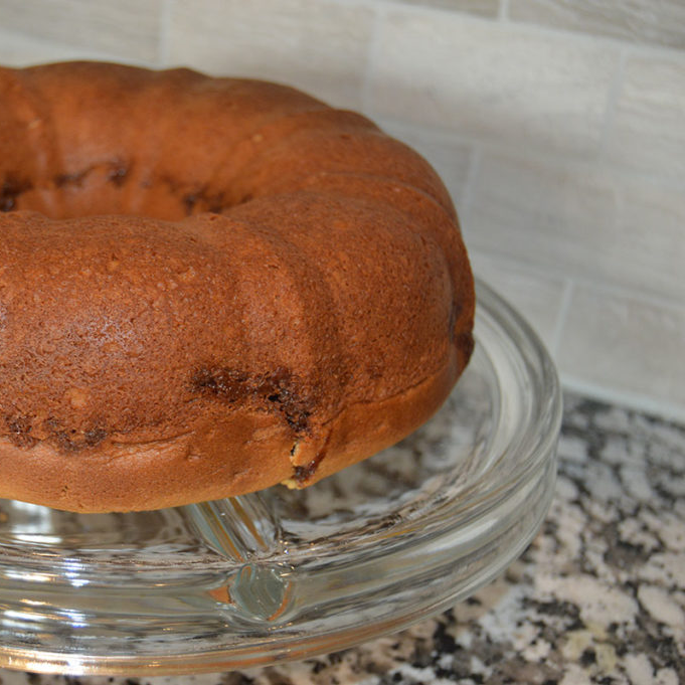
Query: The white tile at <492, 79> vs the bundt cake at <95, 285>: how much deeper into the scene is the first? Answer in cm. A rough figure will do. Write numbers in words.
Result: Twenty centimetres.
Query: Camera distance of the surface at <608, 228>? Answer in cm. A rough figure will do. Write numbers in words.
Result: Seventy-eight centimetres.
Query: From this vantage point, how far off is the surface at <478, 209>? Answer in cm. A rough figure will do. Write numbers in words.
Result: Eighty-one centimetres.
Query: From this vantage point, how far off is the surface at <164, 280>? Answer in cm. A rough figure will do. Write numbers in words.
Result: Fifty-eight centimetres.
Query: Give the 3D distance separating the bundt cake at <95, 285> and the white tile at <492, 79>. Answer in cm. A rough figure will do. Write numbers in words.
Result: Twenty-eight centimetres.
